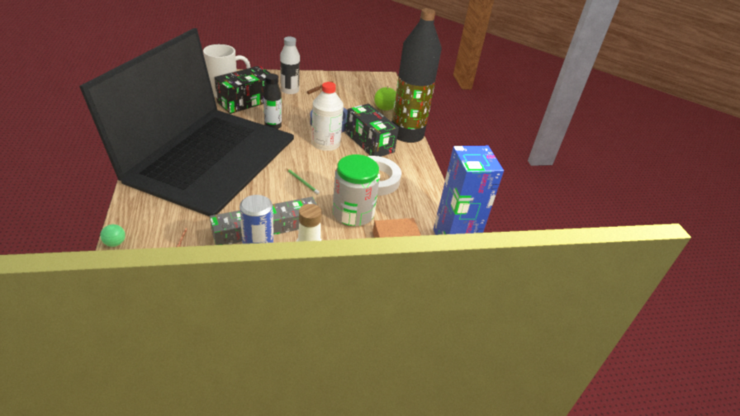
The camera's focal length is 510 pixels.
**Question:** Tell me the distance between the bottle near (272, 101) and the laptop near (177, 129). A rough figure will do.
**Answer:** ~22 cm

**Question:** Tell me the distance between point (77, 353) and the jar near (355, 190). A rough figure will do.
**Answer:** ~57 cm

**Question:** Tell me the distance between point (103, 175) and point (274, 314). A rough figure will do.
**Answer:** ~225 cm

